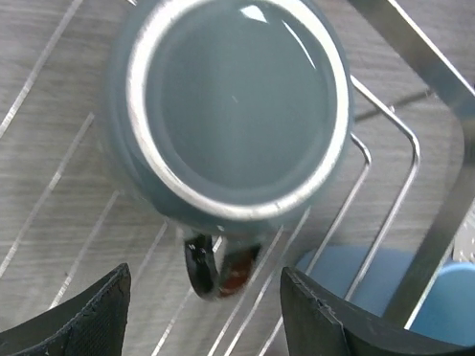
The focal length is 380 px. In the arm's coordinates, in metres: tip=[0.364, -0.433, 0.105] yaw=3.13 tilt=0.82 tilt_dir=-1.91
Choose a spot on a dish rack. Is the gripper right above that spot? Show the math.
Dish rack: at (385, 16)
Spot straight below the gripper: (208, 277)
Error right in the picture: about 0.054 m
Error up in the picture: about 0.095 m
Picture right, in the arm's axes = (cos(yaw), sin(yaw)) = (cos(3.13), sin(3.13)) = (-1.000, 0.012)
Picture up, in the arm's axes = (-sin(yaw), cos(yaw)) = (-0.012, -1.000)
Move = error right * picture right + error up * picture up = 0.054 * (-1.000, 0.012) + 0.095 * (-0.012, -1.000) = (-0.055, -0.094) m
New position = tip + move = (0.364, -0.433) + (-0.055, -0.094) = (0.309, -0.527) m
Distance to move = sqrt((-0.055)^2 + (-0.094)^2) = 0.109 m
Lined up (within 0.02 m)? 0.109 >= 0.02, so no
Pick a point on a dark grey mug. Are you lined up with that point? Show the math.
Dark grey mug: at (226, 110)
Spot straight below the gripper: (208, 277)
Error right in the picture: about -0.005 m (measured parallel to the ground, though from here the point appears right of the landing spot)
Error up in the picture: about 0.059 m
Picture right, in the arm's axes = (cos(yaw), sin(yaw)) = (cos(3.13), sin(3.13)) = (-1.000, 0.012)
Picture up, in the arm's axes = (-sin(yaw), cos(yaw)) = (-0.012, -1.000)
Move = error right * picture right + error up * picture up = -0.005 * (-1.000, 0.012) + 0.059 * (-0.012, -1.000) = (0.004, -0.059) m
New position = tip + move = (0.364, -0.433) + (0.004, -0.059) = (0.368, -0.492) m
Distance to move = sqrt(0.004^2 + (-0.059)^2) = 0.059 m
Lined up (within 0.02 m)? 0.059 >= 0.02, so no
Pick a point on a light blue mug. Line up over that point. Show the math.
Light blue mug: at (463, 311)
Spot straight below the gripper: (208, 277)
Error right in the picture: about 0.141 m
Error up in the picture: about -0.028 m
Picture right, in the arm's axes = (cos(yaw), sin(yaw)) = (cos(3.13), sin(3.13)) = (-1.000, 0.012)
Picture up, in the arm's axes = (-sin(yaw), cos(yaw)) = (-0.012, -1.000)
Move = error right * picture right + error up * picture up = 0.141 * (-1.000, 0.012) + (-0.028) * (-0.012, -1.000) = (-0.141, 0.030) m
New position = tip + move = (0.364, -0.433) + (-0.141, 0.030) = (0.223, -0.403) m
Distance to move = sqrt((-0.141)^2 + 0.030^2) = 0.144 m
Lined up already (within 0.02 m)? 0.144 >= 0.02, so no
